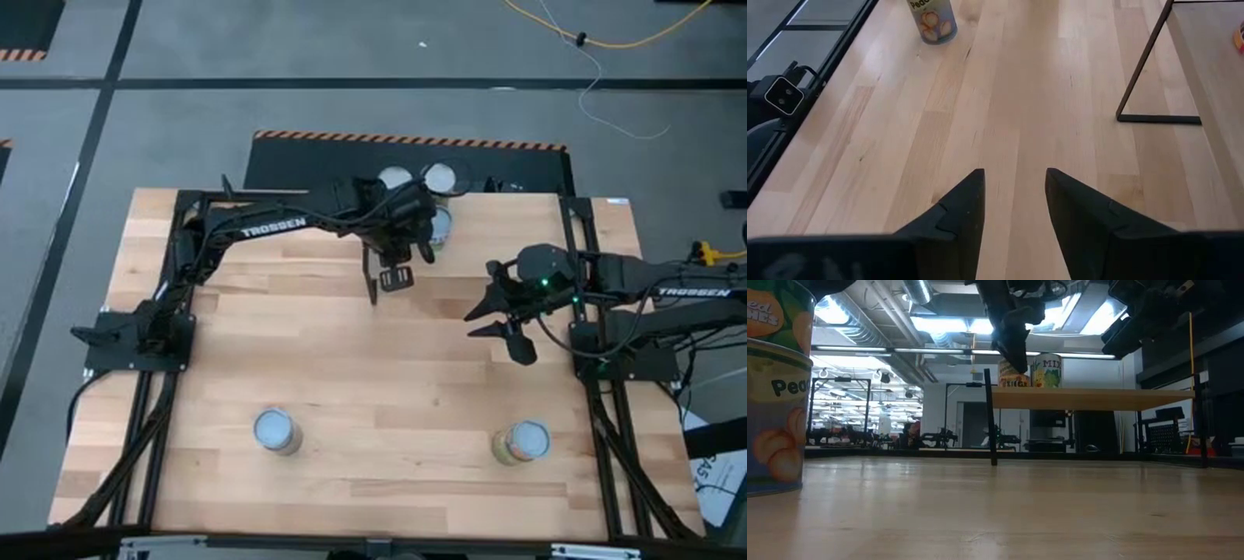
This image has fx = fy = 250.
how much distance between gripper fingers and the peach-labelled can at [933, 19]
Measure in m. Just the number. 0.376
